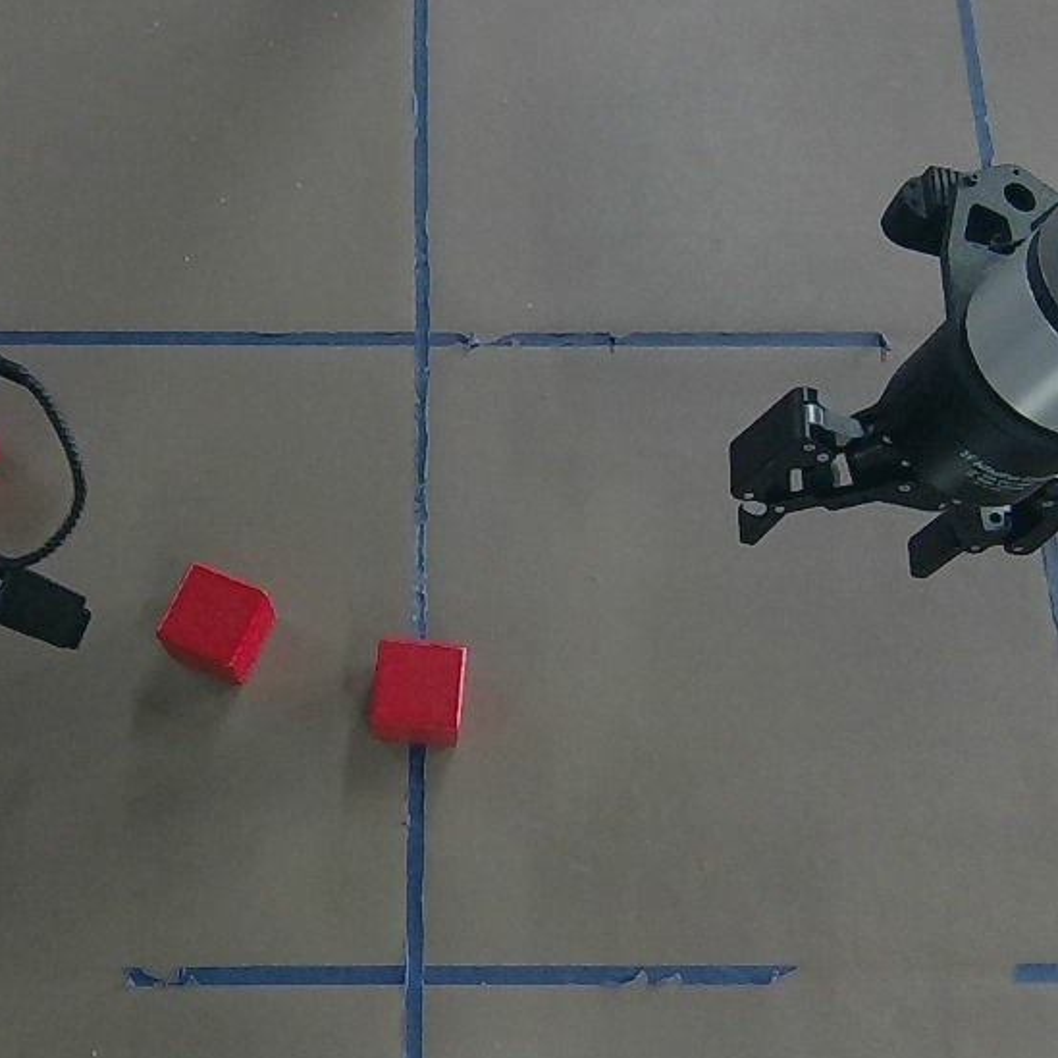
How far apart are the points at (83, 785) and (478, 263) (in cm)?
42.5
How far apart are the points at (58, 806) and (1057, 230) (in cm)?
61.0
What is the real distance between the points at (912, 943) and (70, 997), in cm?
47.5
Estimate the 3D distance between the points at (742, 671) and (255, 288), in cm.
40.5
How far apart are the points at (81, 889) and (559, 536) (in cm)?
35.3
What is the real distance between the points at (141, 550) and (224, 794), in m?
0.164
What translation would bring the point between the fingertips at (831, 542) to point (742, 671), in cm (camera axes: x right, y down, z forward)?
-1.1, 8.3, 15.2
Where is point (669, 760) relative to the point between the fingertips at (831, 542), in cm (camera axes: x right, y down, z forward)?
-5.9, 13.3, 13.0
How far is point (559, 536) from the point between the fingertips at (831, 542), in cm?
22.0
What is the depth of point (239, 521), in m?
0.855
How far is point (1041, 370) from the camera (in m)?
0.482
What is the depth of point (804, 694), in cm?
81.7
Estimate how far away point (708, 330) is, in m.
0.902
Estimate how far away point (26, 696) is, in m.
0.814
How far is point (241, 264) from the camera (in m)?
0.919
